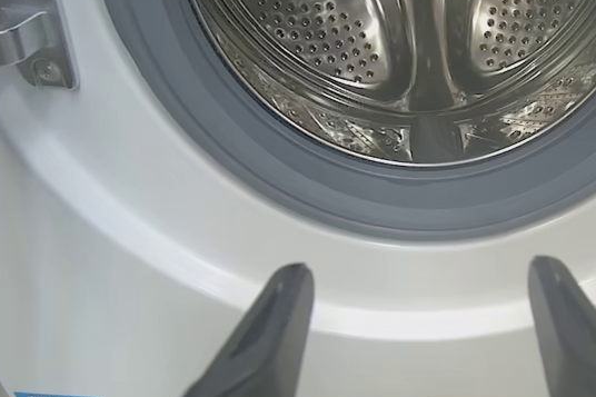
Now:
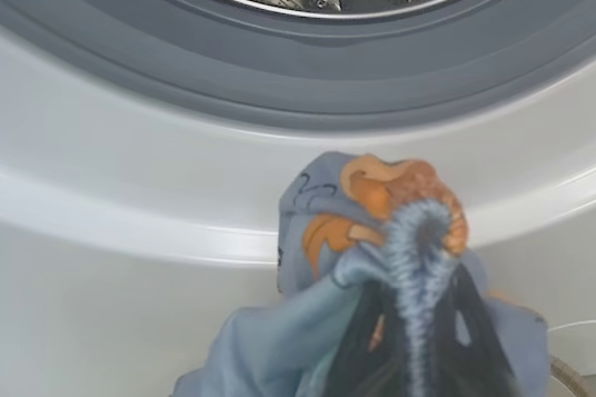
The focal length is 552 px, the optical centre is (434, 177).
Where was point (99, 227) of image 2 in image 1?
[243, 296]
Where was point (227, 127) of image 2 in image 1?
[339, 233]
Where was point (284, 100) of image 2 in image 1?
[378, 218]
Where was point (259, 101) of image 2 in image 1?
[363, 217]
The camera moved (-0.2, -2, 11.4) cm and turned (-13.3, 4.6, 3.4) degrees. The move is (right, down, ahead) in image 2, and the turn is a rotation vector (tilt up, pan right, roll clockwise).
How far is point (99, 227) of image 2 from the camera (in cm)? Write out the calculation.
Same point in image 1: (243, 296)
Lens distortion: small
Corrected for the turn = (243, 296) rotated by (13.3, -4.6, -3.4) degrees = (201, 180)
Parallax in x = 201 - 99 = 102 px
Pixels from centre = 201 - 434 = -233 px
Depth = (focal length * move right - pixels from centre * move ahead) / parallax = (552 * (-0.2) - (-233) * 11.4) / 102 = (-110.4 - (-2656.2)) / 102 = 2545.8 / 102 = 25.0 cm
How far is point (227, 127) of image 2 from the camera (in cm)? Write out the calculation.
Same point in image 1: (339, 233)
Lens distortion: small
Corrected for the turn = (339, 233) rotated by (13.3, -4.6, -3.4) degrees = (292, 111)
Parallax in x = 292 - 227 = 65 px
Pixels from centre = 292 - 434 = -142 px
Depth = (focal length * move right - pixels from centre * move ahead) / parallax = (552 * (-0.2) - (-142) * 11.4) / 65 = (-110.4 - (-1618.8)) / 65 = 1508.4 / 65 = 23.2 cm
